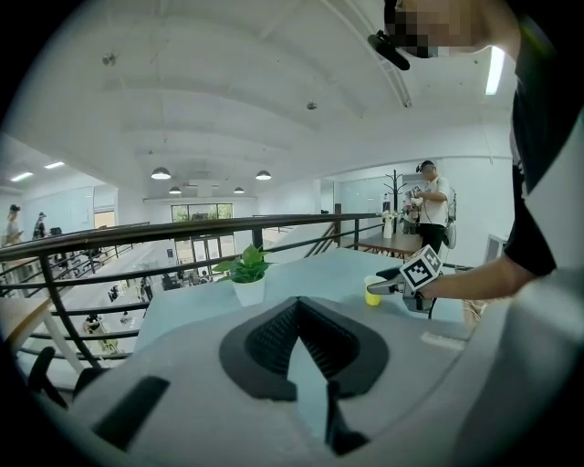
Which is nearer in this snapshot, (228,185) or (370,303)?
(370,303)

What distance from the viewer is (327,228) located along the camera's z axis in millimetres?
3793

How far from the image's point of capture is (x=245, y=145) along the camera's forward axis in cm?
417.1

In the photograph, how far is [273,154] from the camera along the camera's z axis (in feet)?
16.595

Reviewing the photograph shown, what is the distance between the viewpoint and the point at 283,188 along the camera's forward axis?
570.6cm

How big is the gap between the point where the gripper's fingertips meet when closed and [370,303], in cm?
40.2

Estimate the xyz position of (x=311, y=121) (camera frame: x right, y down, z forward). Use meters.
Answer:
(0.424, -3.119, 3.317)

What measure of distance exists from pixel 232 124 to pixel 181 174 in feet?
12.511

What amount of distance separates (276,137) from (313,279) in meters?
4.829

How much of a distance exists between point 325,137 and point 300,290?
4.549 metres

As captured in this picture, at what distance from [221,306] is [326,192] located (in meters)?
5.837

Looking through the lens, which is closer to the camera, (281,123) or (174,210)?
(281,123)

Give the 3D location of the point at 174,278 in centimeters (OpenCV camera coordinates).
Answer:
(-615.7, 241.1, 543.8)

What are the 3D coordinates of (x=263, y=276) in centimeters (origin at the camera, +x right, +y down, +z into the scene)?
(-10.8, 14.8, 42.6)

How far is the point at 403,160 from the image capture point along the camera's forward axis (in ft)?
7.705

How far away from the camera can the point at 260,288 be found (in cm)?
40.0

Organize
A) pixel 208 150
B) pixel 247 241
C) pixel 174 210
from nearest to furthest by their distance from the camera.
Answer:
pixel 208 150 < pixel 174 210 < pixel 247 241

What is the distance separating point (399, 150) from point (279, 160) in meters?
4.479

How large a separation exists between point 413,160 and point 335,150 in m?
2.105

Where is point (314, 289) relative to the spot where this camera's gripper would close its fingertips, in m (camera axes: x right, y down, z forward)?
(0.062, 0.178, 0.408)

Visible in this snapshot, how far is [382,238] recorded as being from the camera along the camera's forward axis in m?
1.518

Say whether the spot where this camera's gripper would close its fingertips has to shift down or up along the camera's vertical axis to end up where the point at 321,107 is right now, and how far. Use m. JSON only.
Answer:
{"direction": "up", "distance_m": 3.107}

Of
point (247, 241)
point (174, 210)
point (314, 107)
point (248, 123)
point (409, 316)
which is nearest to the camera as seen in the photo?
point (409, 316)

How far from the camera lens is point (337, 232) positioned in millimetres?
4007

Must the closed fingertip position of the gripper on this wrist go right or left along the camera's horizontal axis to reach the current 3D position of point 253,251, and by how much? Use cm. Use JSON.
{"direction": "left", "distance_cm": 15.1}

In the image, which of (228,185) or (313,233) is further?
(228,185)

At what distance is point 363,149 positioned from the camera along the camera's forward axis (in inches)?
117.25
